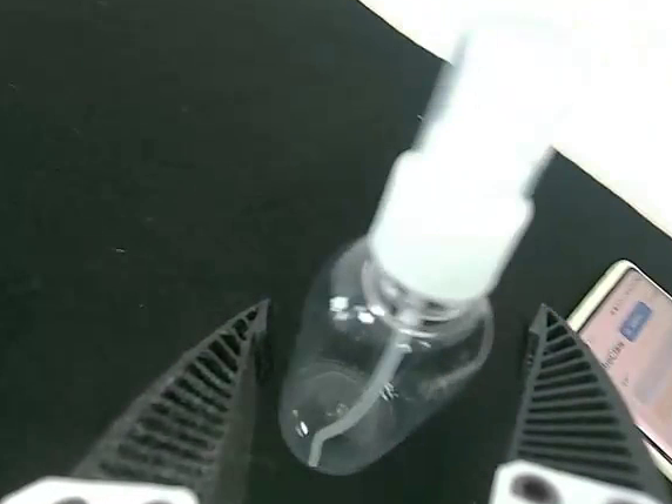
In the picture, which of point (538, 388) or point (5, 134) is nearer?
point (538, 388)

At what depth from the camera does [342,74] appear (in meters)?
0.292

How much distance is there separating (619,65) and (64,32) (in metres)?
0.284

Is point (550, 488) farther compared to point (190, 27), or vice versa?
point (190, 27)

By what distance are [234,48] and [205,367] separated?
8.51 inches

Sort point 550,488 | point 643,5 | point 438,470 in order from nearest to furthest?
point 550,488
point 438,470
point 643,5

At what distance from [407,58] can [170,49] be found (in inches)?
5.39

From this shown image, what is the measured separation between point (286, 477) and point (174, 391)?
3.39 inches

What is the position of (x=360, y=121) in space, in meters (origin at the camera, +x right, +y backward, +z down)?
(0.012, -0.276, -0.068)

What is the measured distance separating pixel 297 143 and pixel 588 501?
20.5 cm

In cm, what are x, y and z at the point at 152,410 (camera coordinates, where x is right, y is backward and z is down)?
(-3.3, -9.5, 2.8)

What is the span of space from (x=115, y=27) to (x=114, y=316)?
16.0 centimetres

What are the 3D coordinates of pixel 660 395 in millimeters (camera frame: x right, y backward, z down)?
(133, -218, 59)

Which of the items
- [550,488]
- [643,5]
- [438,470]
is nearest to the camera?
[550,488]

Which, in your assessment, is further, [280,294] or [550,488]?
[280,294]

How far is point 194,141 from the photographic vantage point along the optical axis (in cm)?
23.9

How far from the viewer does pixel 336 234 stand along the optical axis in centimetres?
23.0

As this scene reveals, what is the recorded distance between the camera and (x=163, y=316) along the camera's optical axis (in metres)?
0.191

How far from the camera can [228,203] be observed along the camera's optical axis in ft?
0.737

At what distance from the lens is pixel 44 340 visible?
0.178 metres

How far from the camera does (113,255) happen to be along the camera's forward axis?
200mm

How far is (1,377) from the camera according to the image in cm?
16.9

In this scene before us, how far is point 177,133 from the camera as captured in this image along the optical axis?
23.9cm
